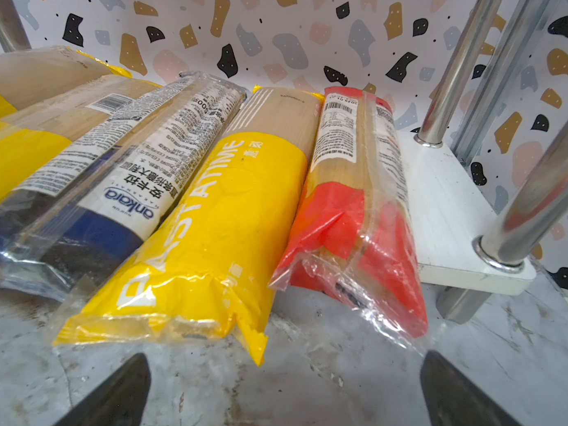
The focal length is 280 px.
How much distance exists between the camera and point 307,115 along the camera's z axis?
0.264 meters

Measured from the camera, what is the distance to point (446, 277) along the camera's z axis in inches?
6.90

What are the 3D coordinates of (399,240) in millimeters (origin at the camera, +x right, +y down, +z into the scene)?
(54, 12, 128)

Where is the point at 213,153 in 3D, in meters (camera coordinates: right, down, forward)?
(-0.049, -0.039, 0.194)

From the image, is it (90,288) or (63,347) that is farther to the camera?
(63,347)

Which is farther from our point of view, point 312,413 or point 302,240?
point 312,413

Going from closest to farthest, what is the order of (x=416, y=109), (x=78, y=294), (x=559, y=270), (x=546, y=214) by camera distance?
1. (x=78, y=294)
2. (x=546, y=214)
3. (x=559, y=270)
4. (x=416, y=109)

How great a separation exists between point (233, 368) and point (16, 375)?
0.421ft

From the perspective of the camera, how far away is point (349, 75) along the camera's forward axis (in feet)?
1.420

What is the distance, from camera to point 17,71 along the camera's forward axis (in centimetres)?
24.8

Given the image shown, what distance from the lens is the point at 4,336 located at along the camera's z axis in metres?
0.183

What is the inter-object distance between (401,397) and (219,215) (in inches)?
6.22

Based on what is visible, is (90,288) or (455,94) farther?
(455,94)

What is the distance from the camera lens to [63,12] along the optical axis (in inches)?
15.70

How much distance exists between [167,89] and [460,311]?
30.5cm

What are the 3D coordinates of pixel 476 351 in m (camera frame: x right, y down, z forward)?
(0.141, 0.094, 0.202)

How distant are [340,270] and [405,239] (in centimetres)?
3.6

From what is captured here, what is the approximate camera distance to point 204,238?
12.0cm

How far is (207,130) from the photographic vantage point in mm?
232

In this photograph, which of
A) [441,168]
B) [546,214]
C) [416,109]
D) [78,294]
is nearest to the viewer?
[78,294]

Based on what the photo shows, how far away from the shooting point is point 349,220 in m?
0.124

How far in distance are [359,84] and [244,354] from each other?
0.406 m

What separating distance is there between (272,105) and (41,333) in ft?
0.785
